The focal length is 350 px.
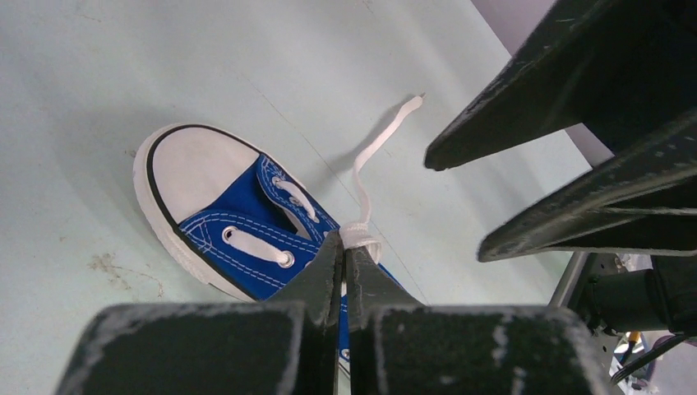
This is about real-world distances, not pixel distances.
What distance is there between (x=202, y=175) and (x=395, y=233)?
171 millimetres

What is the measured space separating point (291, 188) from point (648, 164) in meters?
0.174

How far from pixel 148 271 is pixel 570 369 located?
0.225 meters

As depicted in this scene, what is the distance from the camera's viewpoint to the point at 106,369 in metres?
0.031

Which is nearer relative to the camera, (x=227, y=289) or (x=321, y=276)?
(x=321, y=276)

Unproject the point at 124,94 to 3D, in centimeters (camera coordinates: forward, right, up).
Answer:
(23.7, -15.3, 7.0)

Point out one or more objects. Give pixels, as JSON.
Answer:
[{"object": "white lace", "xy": [385, 136]}]

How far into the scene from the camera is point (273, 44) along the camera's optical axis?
320 mm

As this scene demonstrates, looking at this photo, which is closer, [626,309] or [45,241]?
[45,241]

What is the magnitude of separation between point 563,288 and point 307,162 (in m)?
0.327

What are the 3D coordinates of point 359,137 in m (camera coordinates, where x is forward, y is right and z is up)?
(0.331, 0.008, 0.057)

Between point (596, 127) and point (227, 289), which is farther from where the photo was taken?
point (227, 289)

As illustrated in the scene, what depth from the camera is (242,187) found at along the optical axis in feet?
0.686

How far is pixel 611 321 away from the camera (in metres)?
0.384

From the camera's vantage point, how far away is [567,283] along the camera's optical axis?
0.406 m

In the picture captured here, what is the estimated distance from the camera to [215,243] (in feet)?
0.635

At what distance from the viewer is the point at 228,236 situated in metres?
0.194

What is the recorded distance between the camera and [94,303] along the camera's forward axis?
0.189 m
